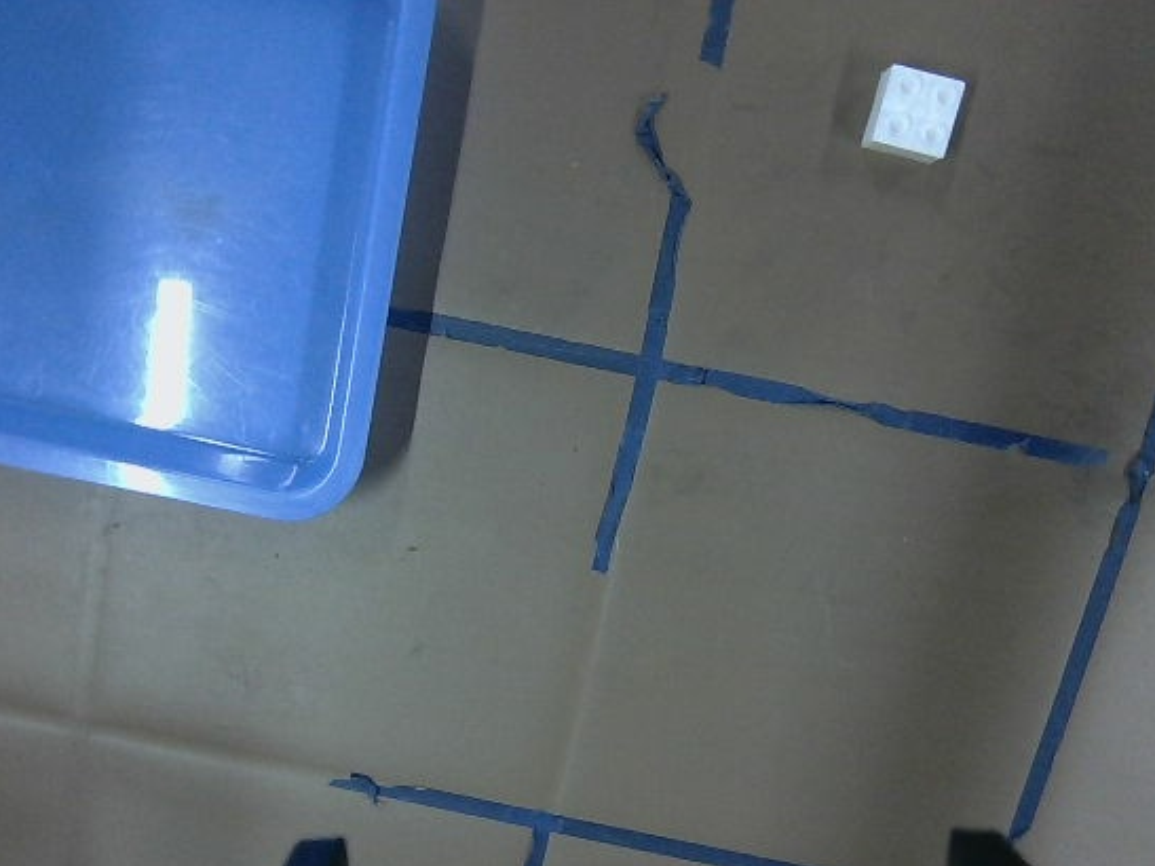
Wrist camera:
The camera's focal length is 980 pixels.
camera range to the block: 41.2 cm
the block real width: 3.4 cm
